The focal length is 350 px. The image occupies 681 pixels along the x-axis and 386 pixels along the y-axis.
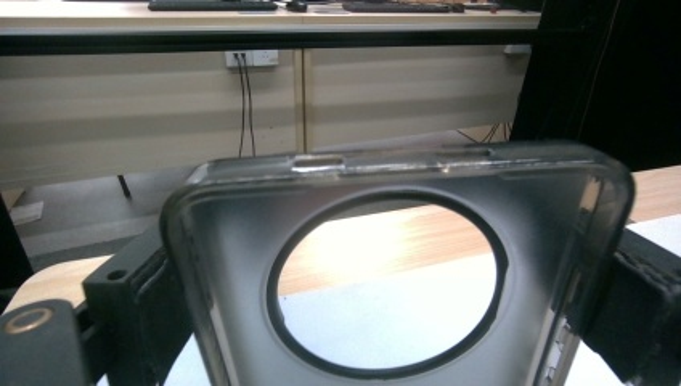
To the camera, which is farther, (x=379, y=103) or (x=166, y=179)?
(x=166, y=179)

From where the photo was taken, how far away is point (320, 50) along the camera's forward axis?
1252mm

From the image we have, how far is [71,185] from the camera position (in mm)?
1675

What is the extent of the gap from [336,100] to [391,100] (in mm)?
243

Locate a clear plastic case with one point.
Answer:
[233, 242]

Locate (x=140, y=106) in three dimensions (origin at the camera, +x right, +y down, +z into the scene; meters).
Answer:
(-0.645, -0.276, 1.115)

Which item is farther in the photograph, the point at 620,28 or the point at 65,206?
the point at 65,206

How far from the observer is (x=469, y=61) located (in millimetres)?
1493

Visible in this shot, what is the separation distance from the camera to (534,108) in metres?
1.24

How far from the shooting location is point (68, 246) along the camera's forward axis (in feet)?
4.36

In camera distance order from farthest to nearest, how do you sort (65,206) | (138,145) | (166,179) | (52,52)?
1. (166,179)
2. (65,206)
3. (138,145)
4. (52,52)

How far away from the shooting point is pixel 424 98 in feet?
4.95

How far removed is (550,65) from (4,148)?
1.74 metres

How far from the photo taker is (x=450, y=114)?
63.00 inches

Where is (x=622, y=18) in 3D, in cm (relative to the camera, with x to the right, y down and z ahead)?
(88.6, -54.8, 108.9)

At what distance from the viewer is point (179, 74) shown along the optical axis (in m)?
1.11

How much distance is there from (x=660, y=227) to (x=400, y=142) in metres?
1.27

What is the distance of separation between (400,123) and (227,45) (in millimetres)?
905
